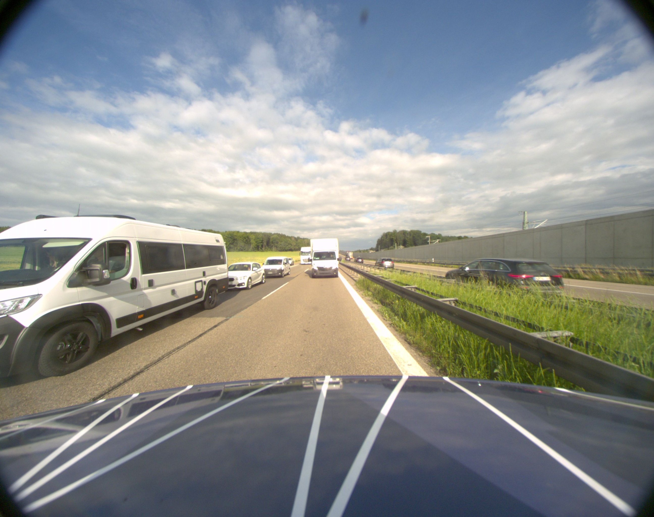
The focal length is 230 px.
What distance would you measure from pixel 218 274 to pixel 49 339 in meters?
4.72

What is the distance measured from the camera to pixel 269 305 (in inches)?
327

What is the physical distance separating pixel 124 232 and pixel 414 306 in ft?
19.9

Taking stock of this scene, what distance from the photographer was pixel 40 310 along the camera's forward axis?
300cm

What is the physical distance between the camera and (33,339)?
2856 millimetres

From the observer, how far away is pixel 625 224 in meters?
19.1

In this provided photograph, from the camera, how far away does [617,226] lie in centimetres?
1975

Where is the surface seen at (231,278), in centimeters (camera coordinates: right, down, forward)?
(-477, 83, 1134)

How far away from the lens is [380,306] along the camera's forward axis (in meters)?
7.51

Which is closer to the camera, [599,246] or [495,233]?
[599,246]

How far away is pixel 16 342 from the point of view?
107 inches

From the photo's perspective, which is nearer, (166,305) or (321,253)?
(166,305)

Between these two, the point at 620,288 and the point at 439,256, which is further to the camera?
the point at 439,256

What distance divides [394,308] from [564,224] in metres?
29.3

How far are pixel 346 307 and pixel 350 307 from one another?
0.51ft

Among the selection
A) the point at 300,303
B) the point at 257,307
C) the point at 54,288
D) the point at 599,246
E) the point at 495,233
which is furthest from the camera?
the point at 495,233

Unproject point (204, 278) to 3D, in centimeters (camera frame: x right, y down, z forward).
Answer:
(-372, 53, 690)

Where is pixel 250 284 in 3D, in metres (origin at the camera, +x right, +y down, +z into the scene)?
(-4.08, 1.21, 12.02)

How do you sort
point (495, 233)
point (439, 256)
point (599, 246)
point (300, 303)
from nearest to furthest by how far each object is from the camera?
point (300, 303) < point (599, 246) < point (495, 233) < point (439, 256)

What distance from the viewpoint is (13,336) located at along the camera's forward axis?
9.01 feet

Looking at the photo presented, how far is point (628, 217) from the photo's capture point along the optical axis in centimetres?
1898

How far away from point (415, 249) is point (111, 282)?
64570mm

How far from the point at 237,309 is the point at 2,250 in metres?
5.00
